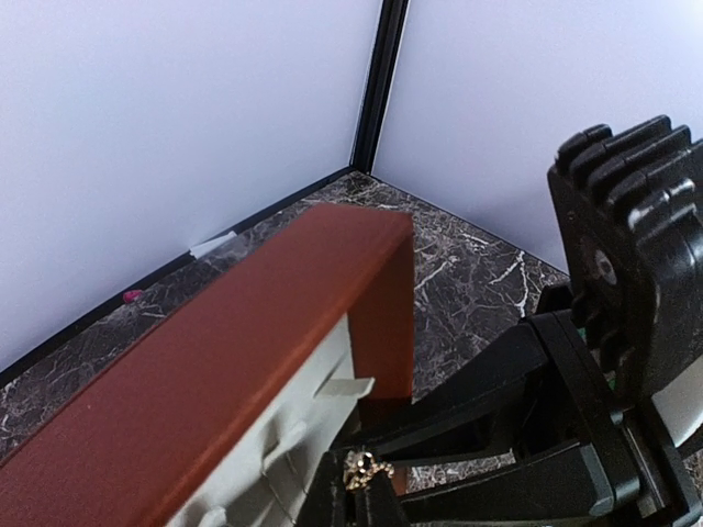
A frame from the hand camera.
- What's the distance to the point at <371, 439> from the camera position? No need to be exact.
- 101 mm.
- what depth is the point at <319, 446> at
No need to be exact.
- 110 mm.
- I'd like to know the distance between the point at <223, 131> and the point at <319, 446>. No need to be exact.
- 366 mm.
